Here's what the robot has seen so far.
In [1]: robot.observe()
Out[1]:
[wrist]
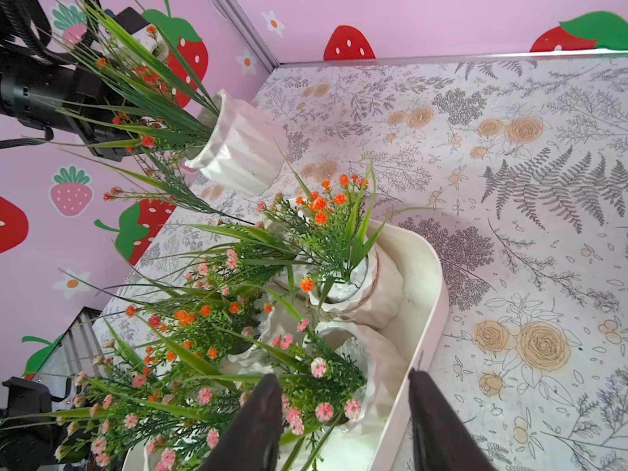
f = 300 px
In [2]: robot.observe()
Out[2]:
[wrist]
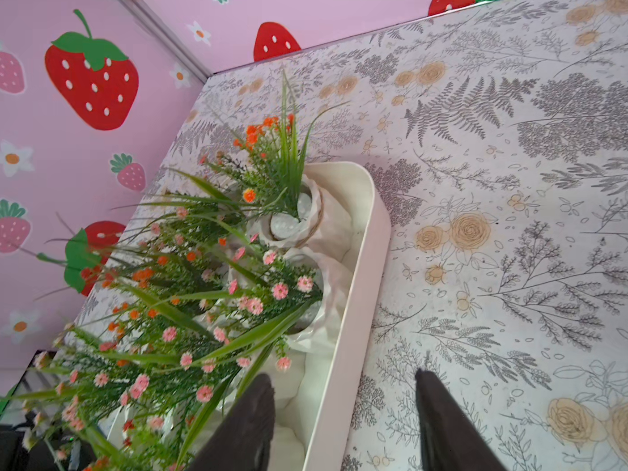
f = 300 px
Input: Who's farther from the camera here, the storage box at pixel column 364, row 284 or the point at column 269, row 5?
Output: The point at column 269, row 5 is more distant.
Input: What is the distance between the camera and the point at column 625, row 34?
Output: 28.1 cm, roughly.
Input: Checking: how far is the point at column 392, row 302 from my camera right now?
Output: The depth is 31.7 cm.
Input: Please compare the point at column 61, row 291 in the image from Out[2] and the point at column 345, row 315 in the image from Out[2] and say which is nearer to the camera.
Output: The point at column 345, row 315 in the image from Out[2], by the look of it.
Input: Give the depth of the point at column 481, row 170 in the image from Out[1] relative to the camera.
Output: Roughly 35.5 cm from the viewpoint.
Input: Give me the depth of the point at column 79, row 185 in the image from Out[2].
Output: About 71.6 cm.
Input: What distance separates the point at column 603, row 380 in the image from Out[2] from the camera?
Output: Its depth is about 20.7 cm.
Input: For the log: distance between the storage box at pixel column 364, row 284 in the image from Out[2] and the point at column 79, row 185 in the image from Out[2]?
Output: Best guess: 72.6 cm.
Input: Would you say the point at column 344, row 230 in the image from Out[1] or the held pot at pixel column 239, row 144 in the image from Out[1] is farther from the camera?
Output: The held pot at pixel column 239, row 144 in the image from Out[1] is more distant.
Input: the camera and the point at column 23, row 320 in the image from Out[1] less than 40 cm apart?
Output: no
